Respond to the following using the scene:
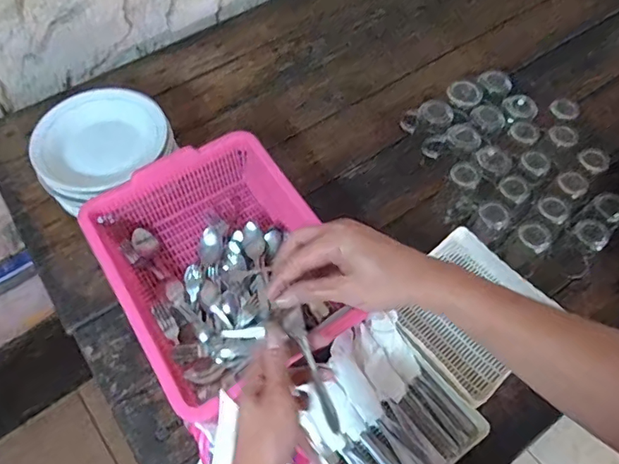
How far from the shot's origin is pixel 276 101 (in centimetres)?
105.9

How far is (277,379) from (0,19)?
91.3 centimetres

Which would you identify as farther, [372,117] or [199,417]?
[372,117]

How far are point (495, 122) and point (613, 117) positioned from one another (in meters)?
0.328

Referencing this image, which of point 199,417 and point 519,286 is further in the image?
point 519,286

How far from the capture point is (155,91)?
1.086 metres

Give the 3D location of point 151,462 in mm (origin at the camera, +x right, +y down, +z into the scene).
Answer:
(-223, 326, 713)

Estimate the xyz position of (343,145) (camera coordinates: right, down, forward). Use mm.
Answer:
(69, -175, 1024)

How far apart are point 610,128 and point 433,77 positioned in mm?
393

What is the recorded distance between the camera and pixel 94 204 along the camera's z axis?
2.566ft

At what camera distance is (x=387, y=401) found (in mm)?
731

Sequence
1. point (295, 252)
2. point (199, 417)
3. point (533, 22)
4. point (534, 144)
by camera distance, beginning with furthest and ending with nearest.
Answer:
point (533, 22) > point (534, 144) > point (199, 417) > point (295, 252)

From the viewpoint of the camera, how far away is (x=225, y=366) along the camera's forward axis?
73.4 cm

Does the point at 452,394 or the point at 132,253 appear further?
the point at 132,253

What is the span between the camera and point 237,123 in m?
1.053

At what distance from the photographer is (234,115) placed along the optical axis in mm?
1054

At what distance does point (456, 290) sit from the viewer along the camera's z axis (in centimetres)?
42.8

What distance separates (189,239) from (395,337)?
1.291 feet

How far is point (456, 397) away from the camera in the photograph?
0.729 m

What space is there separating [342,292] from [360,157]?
0.609m

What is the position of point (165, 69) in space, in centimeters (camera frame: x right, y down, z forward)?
(-32.4, -36.5, 113.4)

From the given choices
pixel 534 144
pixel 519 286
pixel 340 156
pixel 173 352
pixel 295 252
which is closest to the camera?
pixel 295 252

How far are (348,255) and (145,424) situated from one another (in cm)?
48.9
